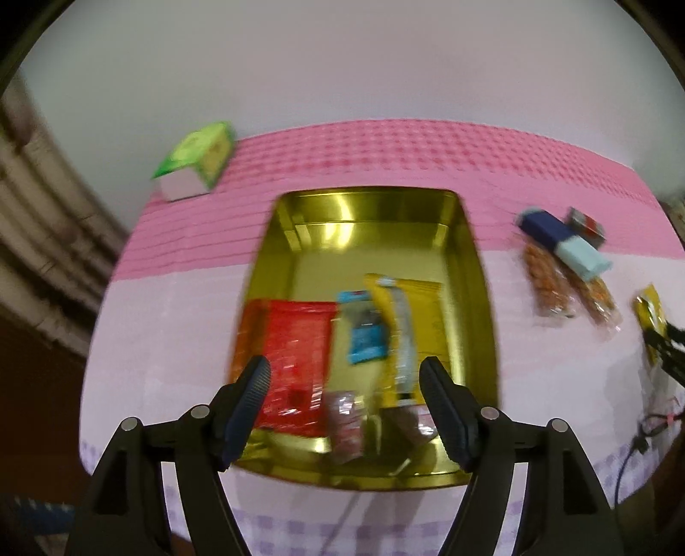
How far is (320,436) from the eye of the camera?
0.171m

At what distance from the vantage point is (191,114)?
1.151ft

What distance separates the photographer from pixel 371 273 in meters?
0.239

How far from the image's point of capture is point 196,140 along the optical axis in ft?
1.051

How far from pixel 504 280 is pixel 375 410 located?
0.556 feet

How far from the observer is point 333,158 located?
1.103 ft

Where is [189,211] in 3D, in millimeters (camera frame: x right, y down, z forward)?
(-224, -115, 325)

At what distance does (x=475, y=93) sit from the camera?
32.0cm

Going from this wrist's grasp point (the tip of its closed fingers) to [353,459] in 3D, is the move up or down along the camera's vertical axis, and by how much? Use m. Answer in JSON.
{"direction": "down", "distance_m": 0.090}

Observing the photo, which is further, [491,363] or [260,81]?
[260,81]

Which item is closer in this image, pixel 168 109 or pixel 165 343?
pixel 165 343

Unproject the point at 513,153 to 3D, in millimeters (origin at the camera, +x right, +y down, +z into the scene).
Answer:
(277, -223, 320)

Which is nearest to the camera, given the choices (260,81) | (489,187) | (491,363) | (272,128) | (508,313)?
(491,363)

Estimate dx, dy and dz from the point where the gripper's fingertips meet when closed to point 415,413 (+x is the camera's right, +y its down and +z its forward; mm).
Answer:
(45, 43, 18)

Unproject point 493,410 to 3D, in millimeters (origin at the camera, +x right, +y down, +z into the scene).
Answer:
(50, 40, 70)

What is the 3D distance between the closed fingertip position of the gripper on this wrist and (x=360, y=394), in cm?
7.5

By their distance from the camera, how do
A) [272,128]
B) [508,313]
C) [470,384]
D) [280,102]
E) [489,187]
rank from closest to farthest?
[470,384]
[508,313]
[489,187]
[280,102]
[272,128]

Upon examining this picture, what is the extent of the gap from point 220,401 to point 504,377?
0.673ft

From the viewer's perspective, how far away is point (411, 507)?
14.0cm

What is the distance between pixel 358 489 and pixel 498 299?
19.5 centimetres

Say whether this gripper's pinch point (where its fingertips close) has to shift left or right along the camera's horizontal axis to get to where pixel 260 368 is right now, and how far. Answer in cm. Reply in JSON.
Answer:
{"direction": "left", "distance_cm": 3.3}

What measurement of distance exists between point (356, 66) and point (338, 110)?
9.1cm

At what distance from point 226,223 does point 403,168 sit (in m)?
0.237

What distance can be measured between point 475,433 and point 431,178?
0.999 ft

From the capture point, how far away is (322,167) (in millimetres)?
329

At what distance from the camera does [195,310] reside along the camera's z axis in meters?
0.244

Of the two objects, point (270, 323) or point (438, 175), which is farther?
point (438, 175)
